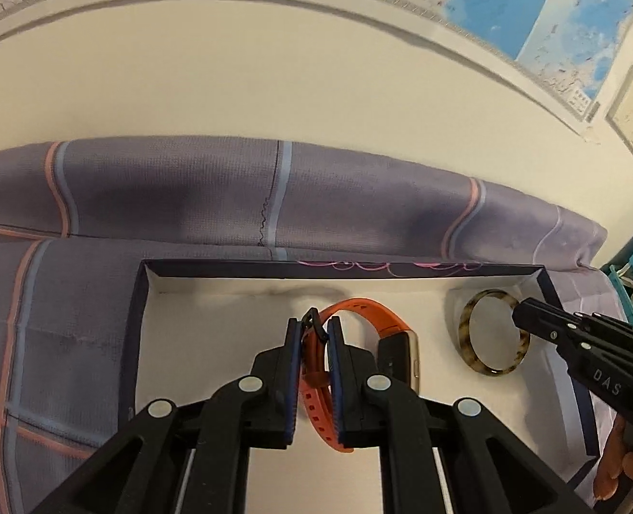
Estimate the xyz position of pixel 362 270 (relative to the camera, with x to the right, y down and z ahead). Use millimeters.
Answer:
(25, 7, 159)

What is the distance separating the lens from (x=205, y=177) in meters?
0.176

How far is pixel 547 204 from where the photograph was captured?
0.883ft

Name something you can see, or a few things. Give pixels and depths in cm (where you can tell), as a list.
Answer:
- white tray (213, 326): 14.2 cm
- purple checked bedspread (44, 326)
- bangle (464, 332)
- orange watch (374, 322): 15.3 cm

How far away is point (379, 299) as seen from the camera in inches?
6.88

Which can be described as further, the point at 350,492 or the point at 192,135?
the point at 192,135

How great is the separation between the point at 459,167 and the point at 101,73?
282 millimetres

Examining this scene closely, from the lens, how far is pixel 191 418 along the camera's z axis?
7.0 centimetres

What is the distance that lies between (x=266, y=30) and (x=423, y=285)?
0.594 feet

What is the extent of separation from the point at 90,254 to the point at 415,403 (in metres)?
0.184

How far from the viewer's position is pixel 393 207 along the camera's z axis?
0.716 feet

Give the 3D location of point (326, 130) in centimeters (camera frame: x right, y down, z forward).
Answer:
(0.7, -8.6, 18.9)

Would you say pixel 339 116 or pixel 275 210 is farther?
pixel 275 210

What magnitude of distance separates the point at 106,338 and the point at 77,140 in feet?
0.457

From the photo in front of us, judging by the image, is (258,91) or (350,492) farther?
(258,91)

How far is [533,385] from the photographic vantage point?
16.9 cm

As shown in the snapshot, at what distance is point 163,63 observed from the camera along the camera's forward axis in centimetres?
12.9

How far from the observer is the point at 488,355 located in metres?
0.173
